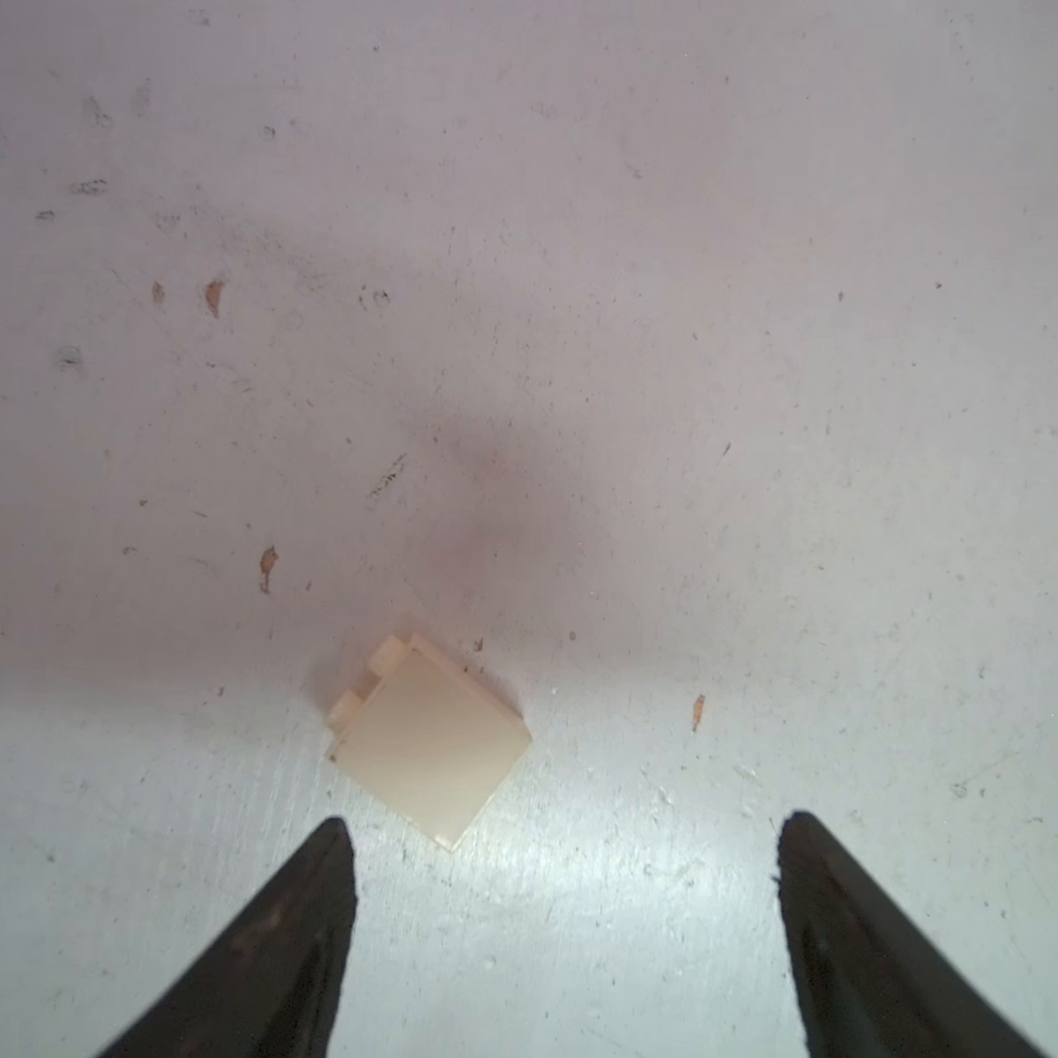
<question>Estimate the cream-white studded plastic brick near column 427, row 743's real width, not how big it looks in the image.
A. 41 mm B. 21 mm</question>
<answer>A. 41 mm</answer>
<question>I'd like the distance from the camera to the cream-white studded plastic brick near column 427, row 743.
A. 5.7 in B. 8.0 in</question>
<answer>A. 5.7 in</answer>
